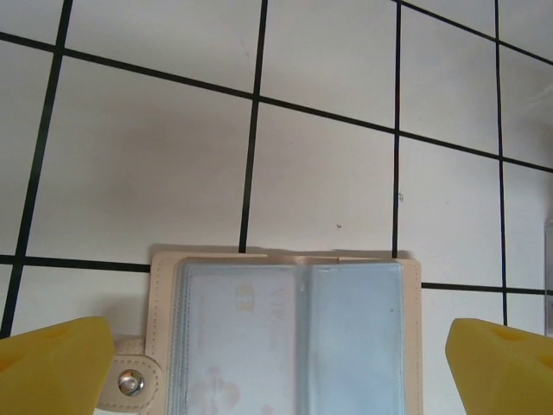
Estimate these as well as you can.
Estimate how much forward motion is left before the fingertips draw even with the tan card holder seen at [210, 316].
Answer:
The tan card holder seen at [210, 316] is 59 mm ahead.
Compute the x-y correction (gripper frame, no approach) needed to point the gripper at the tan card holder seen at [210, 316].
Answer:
The alignment correction needed for the tan card holder seen at [210, 316] in the end effector's frame is 34 mm left and 50 mm down.
